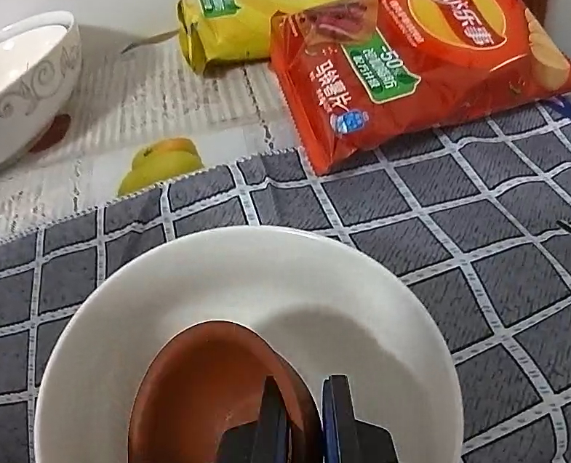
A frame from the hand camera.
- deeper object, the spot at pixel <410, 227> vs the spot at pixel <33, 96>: The spot at pixel <33, 96>
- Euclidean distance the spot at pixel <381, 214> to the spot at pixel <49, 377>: 16.5 cm
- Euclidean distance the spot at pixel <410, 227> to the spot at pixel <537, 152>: 10.9 cm
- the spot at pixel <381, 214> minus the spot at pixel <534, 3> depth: -18.5 cm
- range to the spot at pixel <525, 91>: 23.8 cm
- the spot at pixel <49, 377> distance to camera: 11.8 cm
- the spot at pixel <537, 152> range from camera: 24.0 cm
